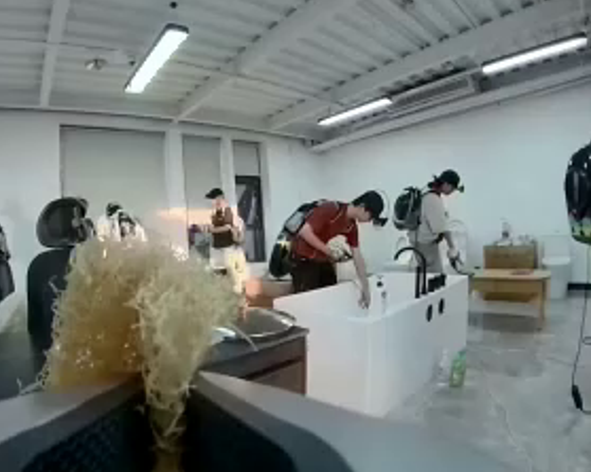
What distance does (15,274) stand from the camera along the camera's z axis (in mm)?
2639

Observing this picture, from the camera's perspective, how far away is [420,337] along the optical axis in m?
1.946

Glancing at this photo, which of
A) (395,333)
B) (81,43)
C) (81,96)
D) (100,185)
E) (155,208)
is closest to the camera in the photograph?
(395,333)

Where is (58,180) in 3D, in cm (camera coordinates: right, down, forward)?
(-276.2, -65.4, 304.1)

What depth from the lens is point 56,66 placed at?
2339mm

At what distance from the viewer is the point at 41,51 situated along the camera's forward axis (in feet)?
6.660

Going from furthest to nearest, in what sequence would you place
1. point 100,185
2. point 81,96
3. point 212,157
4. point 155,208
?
point 212,157, point 155,208, point 100,185, point 81,96

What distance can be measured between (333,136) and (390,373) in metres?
4.547

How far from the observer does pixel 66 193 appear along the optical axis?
10.338ft

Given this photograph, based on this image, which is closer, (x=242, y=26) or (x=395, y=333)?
(x=395, y=333)

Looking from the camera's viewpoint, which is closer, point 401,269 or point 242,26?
point 242,26

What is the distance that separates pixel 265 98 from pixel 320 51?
128.9cm

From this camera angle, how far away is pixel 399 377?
1773 millimetres

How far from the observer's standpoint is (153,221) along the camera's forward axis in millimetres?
4058

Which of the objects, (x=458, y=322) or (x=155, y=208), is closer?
(x=458, y=322)

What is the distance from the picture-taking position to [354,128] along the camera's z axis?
5252 mm

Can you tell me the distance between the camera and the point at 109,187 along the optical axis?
3.575 metres

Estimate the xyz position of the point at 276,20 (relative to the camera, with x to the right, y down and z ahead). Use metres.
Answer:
(-0.054, -1.901, 2.557)

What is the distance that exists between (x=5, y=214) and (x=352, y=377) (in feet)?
12.193

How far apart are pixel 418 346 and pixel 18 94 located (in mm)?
4446

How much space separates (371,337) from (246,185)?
12.817 ft

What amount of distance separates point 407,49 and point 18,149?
463.8 centimetres

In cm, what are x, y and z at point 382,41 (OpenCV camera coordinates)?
(101.4, -196.7, 315.4)
